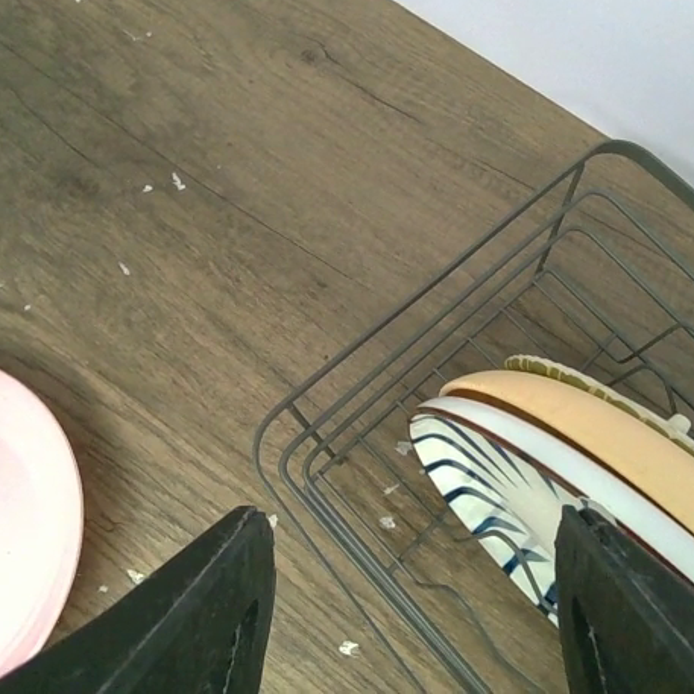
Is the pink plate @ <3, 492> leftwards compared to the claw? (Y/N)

Y

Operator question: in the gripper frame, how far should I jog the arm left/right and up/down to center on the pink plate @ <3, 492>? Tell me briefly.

Move 0.220 m left and 0.141 m down.

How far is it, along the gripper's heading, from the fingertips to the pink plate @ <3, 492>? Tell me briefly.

About 0.173 m.

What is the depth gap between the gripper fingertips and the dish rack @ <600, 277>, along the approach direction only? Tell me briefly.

0.317 m forward.

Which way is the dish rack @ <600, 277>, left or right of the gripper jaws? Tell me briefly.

Pretty sure it's right.

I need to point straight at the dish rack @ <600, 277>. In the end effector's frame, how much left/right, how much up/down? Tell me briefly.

Move 0.128 m right and 0.069 m down.

